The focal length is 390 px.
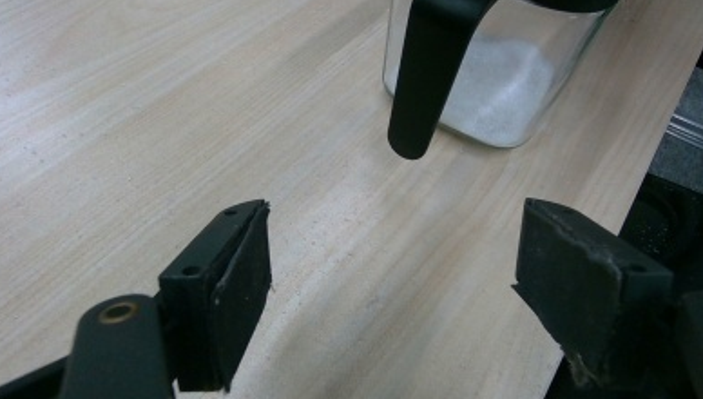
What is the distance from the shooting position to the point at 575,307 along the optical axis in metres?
0.075

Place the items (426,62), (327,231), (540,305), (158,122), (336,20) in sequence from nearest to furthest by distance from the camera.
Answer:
1. (540,305)
2. (426,62)
3. (327,231)
4. (158,122)
5. (336,20)

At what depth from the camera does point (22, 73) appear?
0.184 m

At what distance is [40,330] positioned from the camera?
0.126 m

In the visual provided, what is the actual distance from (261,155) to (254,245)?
8.3 cm

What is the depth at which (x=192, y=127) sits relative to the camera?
6.71 inches

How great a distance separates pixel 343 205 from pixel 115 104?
0.113m

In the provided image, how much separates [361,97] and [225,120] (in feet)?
0.203

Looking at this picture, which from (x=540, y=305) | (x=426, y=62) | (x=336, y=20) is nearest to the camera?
(x=540, y=305)

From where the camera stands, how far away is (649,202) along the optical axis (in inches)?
10.78

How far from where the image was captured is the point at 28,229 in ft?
0.472

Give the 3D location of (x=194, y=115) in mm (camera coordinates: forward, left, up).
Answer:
(174, 69, 37)

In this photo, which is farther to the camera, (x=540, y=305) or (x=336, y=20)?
(x=336, y=20)

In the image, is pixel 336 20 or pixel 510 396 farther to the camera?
pixel 336 20

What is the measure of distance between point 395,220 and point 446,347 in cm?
4.8

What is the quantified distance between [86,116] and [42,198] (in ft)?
0.134

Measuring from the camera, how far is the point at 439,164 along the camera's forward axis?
164mm

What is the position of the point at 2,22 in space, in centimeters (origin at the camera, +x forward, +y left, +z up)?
(20.2, 17.5, 8.9)

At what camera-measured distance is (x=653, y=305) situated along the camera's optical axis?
63 millimetres

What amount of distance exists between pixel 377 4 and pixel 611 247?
7.68 inches

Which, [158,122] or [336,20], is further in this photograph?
[336,20]

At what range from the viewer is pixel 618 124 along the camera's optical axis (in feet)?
0.589

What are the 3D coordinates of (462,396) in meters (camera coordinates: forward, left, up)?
(0.119, -0.034, -0.060)
